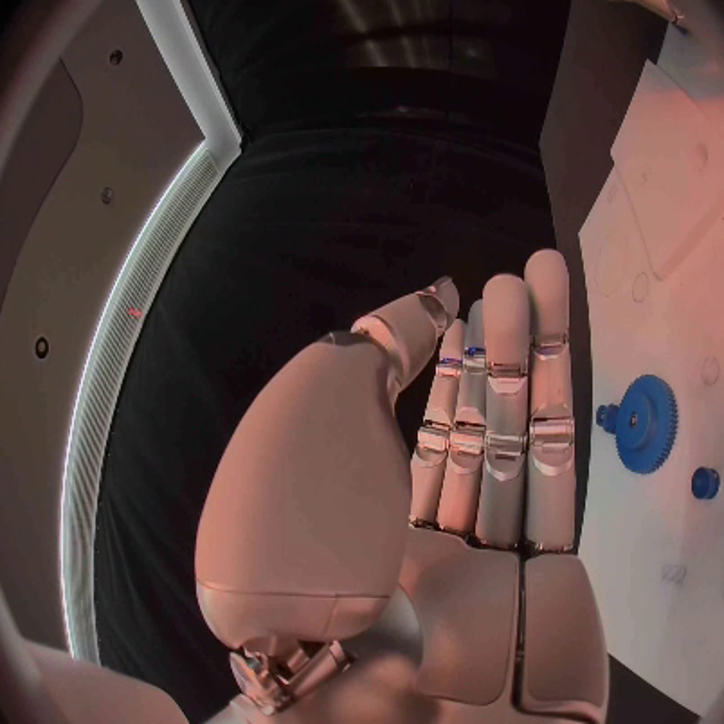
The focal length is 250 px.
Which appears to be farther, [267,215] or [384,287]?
[267,215]

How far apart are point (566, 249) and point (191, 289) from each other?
125.8 cm

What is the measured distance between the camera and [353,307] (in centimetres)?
75.7

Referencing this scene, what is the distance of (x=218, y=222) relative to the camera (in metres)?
1.056

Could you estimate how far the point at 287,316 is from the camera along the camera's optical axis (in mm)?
791

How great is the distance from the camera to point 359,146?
3.425ft

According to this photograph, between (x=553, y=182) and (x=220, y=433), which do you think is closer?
(x=553, y=182)

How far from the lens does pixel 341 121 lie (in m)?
1.148

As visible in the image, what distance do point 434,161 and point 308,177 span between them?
56.6cm

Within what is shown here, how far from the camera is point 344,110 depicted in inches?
44.31

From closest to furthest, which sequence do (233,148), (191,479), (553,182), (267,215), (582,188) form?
(582,188)
(553,182)
(191,479)
(267,215)
(233,148)

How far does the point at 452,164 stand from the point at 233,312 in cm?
101.7

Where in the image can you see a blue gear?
(645, 424)

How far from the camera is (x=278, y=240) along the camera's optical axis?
91.6 centimetres

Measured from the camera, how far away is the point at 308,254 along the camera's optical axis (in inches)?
33.83

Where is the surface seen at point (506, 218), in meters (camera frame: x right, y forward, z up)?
(0.537, 0.782, 0.451)

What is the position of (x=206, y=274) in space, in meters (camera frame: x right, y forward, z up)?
(-0.682, 0.948, 0.311)

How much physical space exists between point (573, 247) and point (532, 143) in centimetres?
116.2
